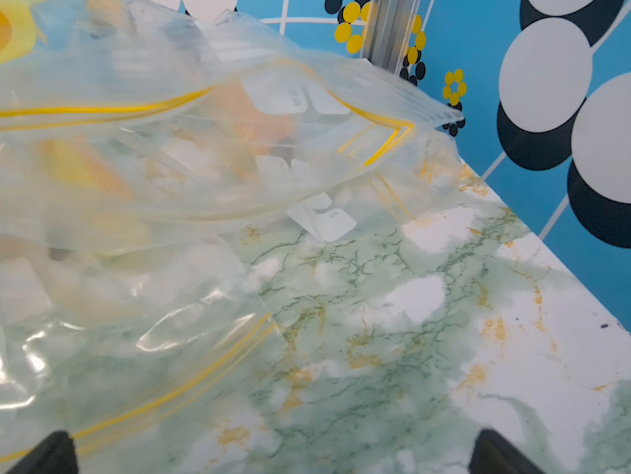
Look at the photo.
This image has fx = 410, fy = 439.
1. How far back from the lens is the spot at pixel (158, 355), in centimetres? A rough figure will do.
19 cm
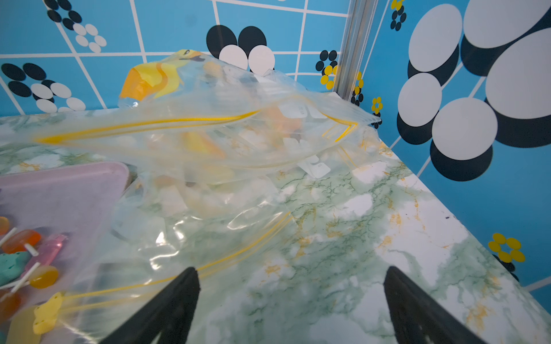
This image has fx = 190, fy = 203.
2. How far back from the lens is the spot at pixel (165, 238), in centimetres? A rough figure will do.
18 cm
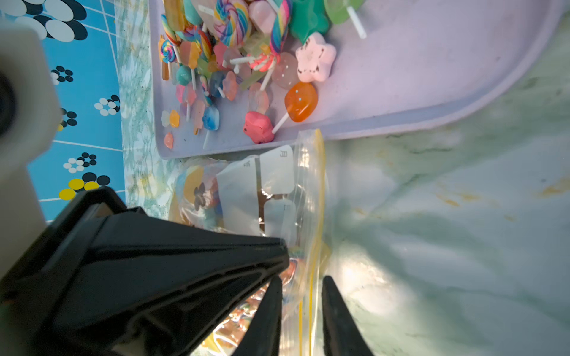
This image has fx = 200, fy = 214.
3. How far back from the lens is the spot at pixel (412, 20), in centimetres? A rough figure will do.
9 cm
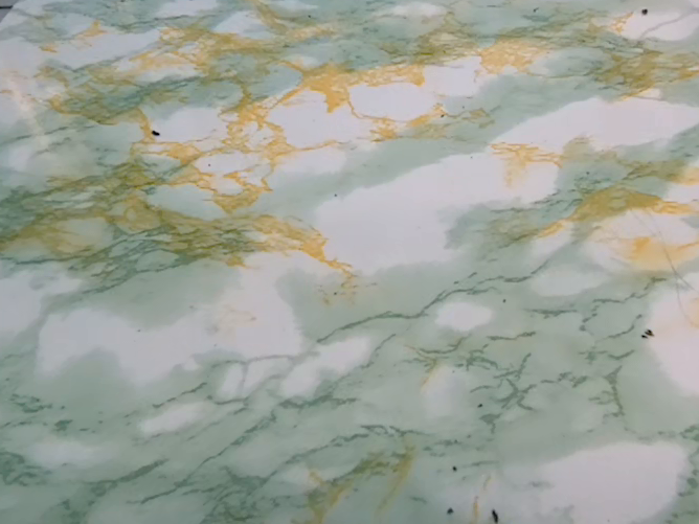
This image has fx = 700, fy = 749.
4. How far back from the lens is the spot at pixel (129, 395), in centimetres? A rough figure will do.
23 cm
